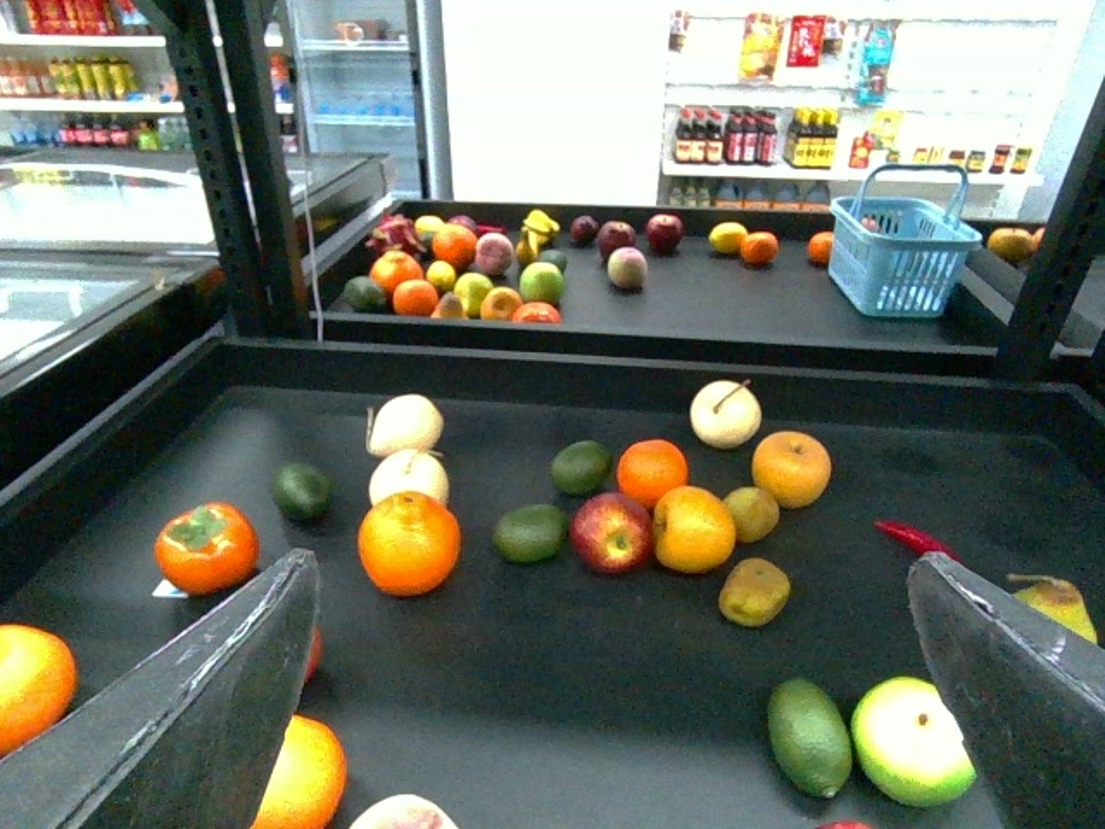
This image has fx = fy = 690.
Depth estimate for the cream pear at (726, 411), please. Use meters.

Relative to the camera, the cream pear at (726, 411) sits at a depth of 0.873 meters.

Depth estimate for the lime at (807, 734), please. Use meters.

Relative to the camera, the lime at (807, 734) sits at a depth of 0.497 meters.

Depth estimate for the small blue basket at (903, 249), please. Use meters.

Relative to the camera, the small blue basket at (903, 249) sits at a depth of 1.287 meters.

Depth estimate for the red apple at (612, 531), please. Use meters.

Relative to the camera, the red apple at (612, 531) sits at a depth of 0.670 meters.

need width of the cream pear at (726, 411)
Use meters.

In reality, the cream pear at (726, 411) is 0.091 meters wide.

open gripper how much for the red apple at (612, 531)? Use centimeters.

In reality, the red apple at (612, 531) is 7.9 centimeters wide.

